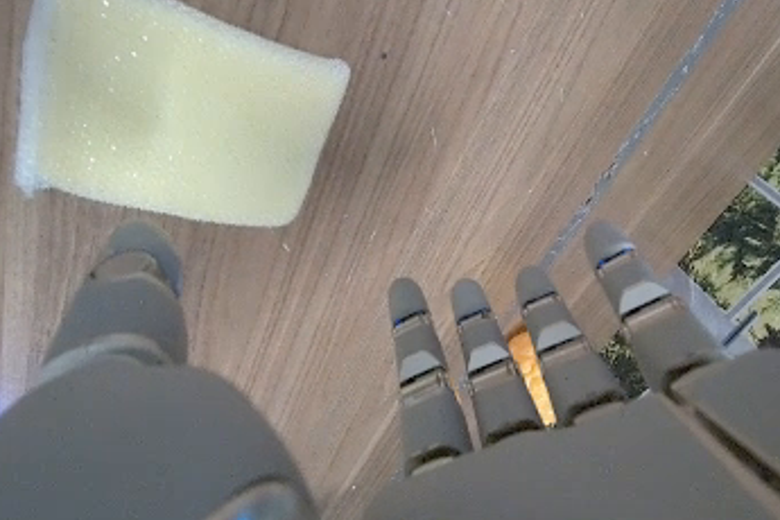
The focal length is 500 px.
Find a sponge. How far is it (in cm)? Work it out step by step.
Location: (177, 118)
Endpoints: (124, 206), (198, 12)
Size in the image = √((198 − 124)² + (206 − 12)²) = 208 px
Actual size ≈ 7.7 cm
Depth = focal length × actual size / size in the image = 500 × 7.7 / 208 = 18.5 cm
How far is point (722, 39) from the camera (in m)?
0.348
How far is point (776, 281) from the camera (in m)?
0.525
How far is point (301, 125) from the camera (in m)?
0.219
